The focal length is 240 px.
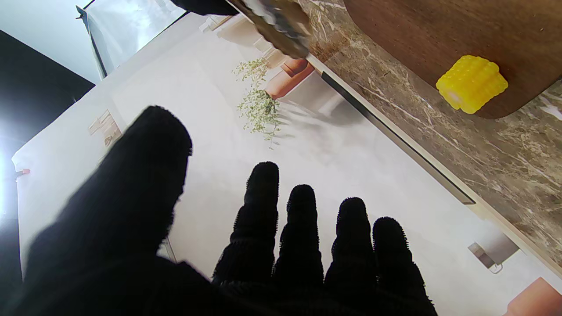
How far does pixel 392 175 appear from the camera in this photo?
56.8 cm

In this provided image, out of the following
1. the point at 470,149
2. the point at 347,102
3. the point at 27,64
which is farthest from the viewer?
the point at 27,64

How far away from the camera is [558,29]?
0.491 ft

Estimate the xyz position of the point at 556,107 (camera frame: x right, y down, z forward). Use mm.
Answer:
(232, -46, 198)

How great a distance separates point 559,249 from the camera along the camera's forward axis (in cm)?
32.1

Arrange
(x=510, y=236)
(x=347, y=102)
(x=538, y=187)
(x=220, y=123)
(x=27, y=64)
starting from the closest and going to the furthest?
(x=538, y=187) → (x=510, y=236) → (x=347, y=102) → (x=220, y=123) → (x=27, y=64)

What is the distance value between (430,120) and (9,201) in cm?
144.3

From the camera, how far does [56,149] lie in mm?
1006

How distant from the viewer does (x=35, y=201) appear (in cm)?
92.4

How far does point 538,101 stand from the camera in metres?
0.207

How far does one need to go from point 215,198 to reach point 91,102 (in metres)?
0.832

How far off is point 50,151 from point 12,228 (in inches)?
12.90

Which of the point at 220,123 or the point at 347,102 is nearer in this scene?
the point at 347,102

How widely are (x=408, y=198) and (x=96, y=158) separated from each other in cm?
106.7

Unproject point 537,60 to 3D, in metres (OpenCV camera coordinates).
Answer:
(0.189, -0.076, 0.174)

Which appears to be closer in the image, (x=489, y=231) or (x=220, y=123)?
(x=489, y=231)

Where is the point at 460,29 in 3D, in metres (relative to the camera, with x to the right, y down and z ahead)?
(0.157, -0.118, 0.210)

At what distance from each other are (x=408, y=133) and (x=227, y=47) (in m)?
0.714

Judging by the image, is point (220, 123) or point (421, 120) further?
point (220, 123)

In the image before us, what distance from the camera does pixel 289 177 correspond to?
65.2cm

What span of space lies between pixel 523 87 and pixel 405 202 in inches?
14.98

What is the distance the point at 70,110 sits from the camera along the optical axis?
1.084m

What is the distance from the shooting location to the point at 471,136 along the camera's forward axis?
31.5 cm
